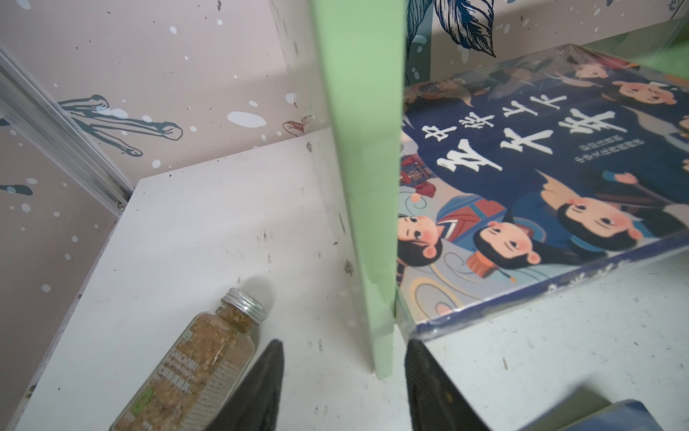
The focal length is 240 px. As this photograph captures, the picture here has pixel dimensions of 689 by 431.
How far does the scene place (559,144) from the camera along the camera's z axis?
13.5 centimetres

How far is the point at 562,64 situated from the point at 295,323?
0.316m

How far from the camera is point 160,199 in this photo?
40.5cm

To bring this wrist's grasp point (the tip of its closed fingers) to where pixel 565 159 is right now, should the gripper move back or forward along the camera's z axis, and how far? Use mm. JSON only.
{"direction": "forward", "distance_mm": 33}

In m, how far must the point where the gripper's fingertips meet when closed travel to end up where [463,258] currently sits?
0.060

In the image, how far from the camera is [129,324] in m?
0.269

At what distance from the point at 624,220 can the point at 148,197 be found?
1.795 feet

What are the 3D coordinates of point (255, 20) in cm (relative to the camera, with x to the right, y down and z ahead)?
(-13.0, -26.2, 35.8)

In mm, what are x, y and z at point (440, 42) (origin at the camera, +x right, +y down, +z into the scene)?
(176, -282, 438)

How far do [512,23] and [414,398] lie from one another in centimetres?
59.8

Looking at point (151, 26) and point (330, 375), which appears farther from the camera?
point (151, 26)

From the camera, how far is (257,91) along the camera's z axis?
41.8 cm

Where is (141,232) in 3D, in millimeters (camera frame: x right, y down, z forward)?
(-300, 31, 361)

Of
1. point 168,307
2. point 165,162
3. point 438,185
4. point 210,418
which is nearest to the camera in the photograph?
point 438,185

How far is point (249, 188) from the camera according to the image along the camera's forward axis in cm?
39.2

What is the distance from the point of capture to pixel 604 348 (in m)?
0.199

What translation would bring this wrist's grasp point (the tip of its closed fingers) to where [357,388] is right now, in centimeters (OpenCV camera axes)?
(1.3, 8.9, 11.0)

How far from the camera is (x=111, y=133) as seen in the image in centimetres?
40.5

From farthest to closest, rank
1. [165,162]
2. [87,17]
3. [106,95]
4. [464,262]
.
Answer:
[165,162] > [106,95] > [87,17] > [464,262]

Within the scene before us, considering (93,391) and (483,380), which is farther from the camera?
(93,391)

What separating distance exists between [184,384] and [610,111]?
12.97 inches

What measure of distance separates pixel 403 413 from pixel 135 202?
482 mm

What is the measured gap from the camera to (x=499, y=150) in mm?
140

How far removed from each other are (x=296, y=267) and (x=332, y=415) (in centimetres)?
13.9

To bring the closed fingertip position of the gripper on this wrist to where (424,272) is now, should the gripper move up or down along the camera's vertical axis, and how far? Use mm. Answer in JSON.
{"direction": "up", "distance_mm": 27}

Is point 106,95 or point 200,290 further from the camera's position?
point 106,95

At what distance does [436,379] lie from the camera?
0.071 metres
